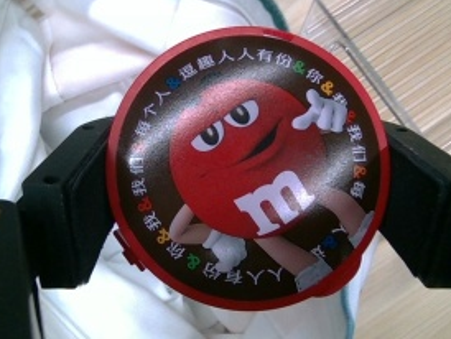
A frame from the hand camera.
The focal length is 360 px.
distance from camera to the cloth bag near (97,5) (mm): 268
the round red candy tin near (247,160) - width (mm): 67
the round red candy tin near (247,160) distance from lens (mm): 83
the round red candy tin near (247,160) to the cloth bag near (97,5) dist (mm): 235
